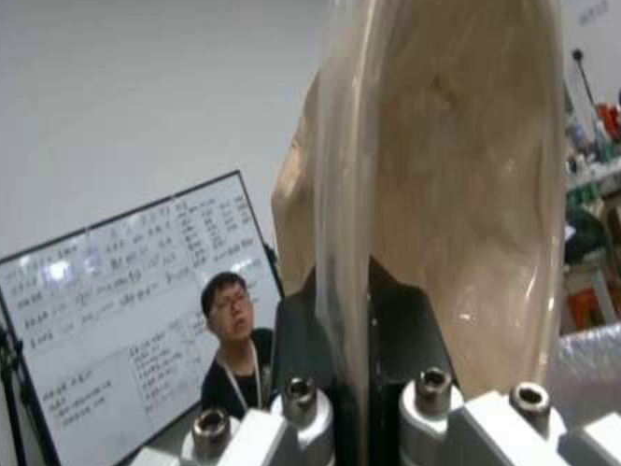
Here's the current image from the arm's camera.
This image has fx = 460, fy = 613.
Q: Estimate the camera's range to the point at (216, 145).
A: 297.3 cm or so.
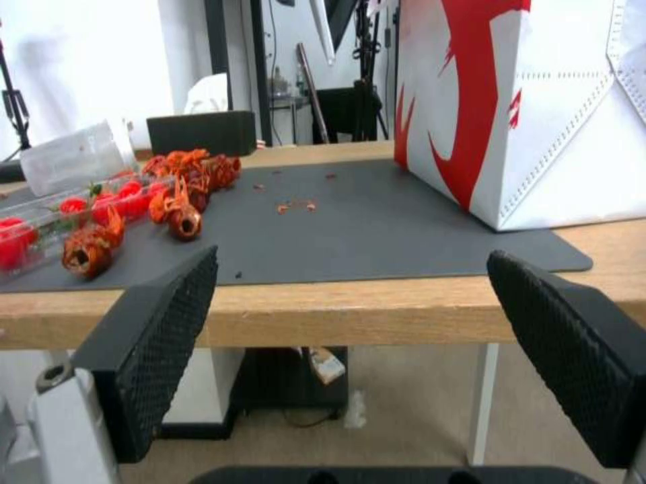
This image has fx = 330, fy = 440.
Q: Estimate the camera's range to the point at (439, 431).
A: 109.8 cm or so.
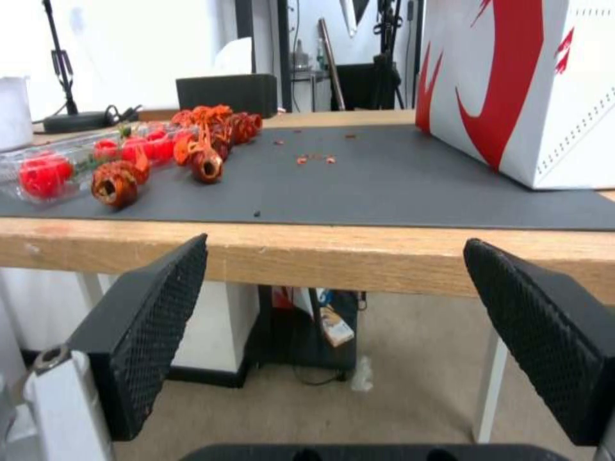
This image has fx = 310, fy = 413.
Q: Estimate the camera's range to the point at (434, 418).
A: 101.9 cm or so.
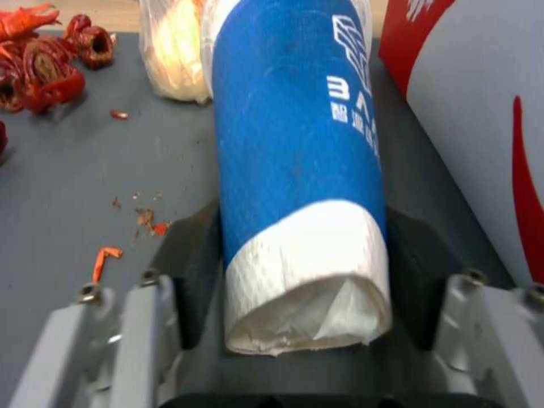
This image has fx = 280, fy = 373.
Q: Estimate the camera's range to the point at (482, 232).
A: 14.0 cm or so.
